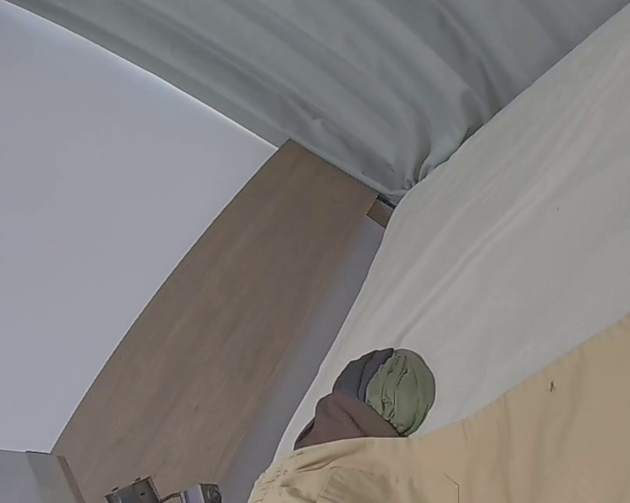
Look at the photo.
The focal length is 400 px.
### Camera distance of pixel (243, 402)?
Close to 99.1 cm.

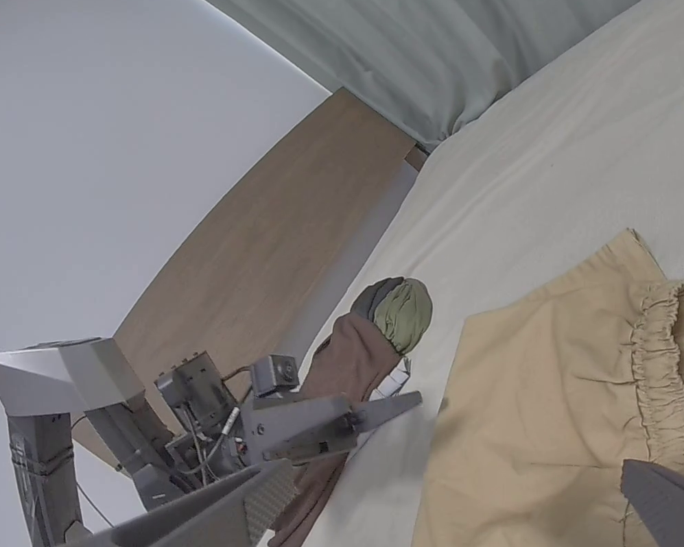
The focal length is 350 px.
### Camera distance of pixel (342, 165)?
Close to 130.3 cm.

